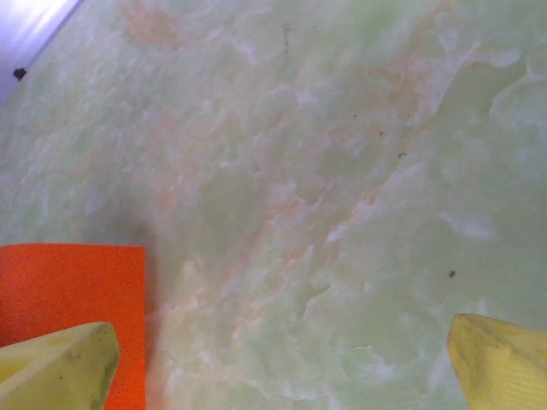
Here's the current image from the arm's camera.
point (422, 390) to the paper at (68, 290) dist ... 226 millimeters
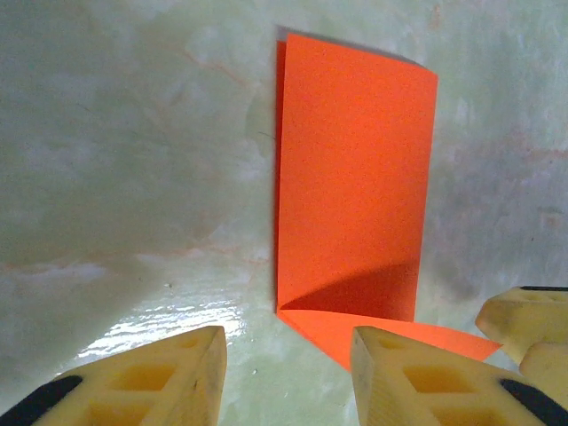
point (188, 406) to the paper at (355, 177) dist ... 116 millimeters
